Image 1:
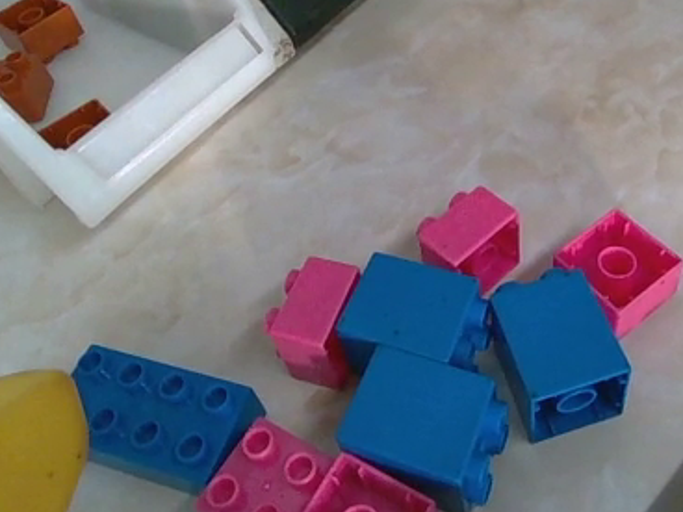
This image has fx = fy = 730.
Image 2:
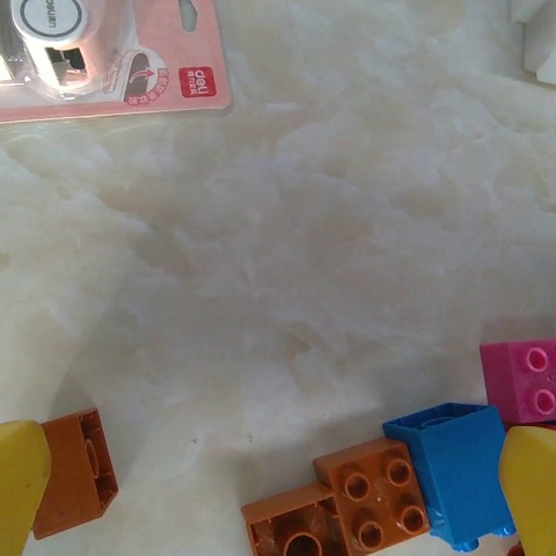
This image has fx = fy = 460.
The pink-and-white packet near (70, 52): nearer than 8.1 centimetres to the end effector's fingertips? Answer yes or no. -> No
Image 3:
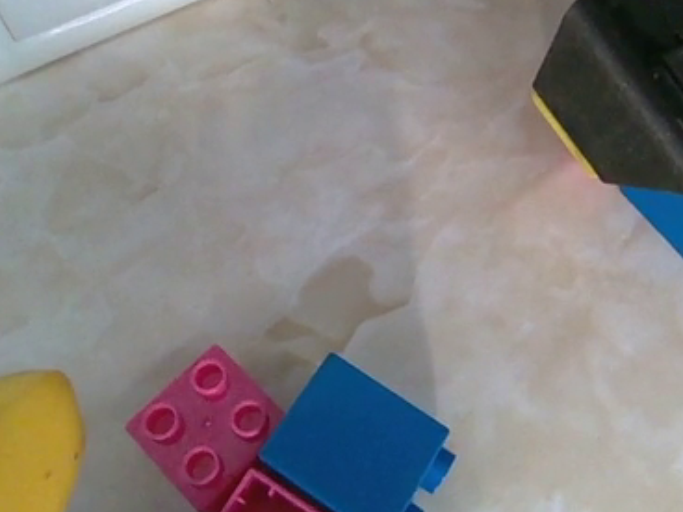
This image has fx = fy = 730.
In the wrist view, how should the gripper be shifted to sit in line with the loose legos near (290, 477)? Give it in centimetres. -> left by 4 and down by 8
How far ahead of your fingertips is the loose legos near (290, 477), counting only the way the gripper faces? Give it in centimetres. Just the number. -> 6
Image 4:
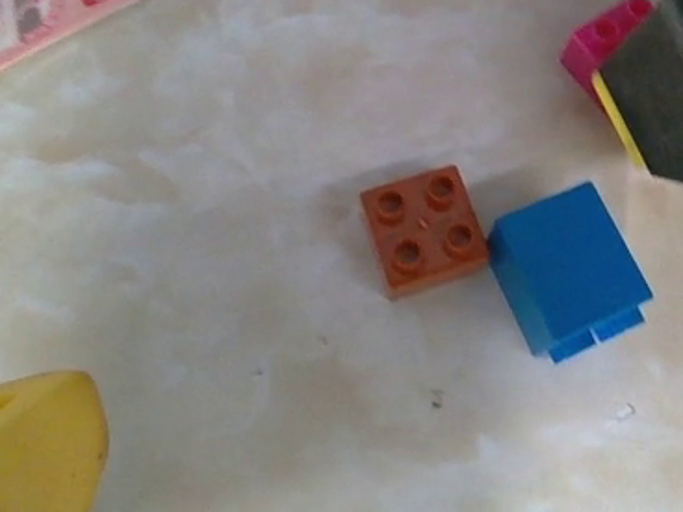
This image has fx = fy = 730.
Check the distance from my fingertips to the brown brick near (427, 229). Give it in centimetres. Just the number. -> 13
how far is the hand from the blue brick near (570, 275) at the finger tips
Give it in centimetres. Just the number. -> 12
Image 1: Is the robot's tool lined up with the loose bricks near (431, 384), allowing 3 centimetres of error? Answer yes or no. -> No
